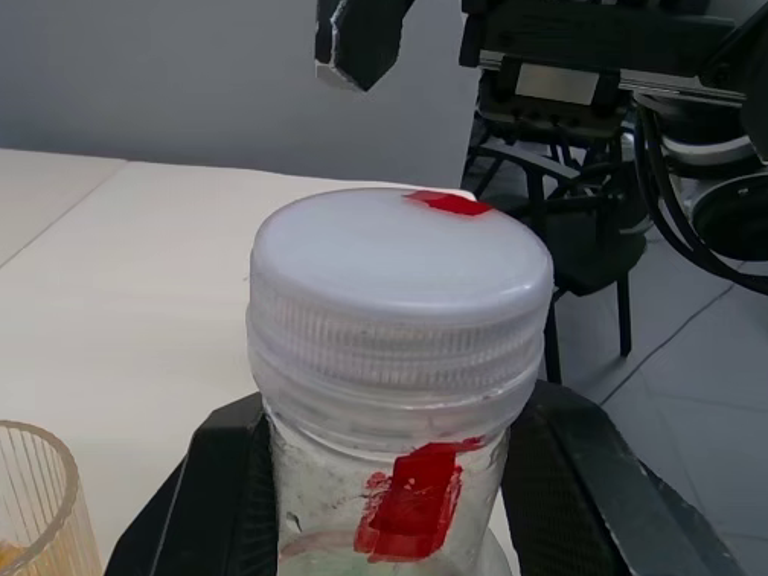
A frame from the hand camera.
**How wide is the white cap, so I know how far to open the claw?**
~0.033 m

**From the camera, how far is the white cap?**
~0.059 m

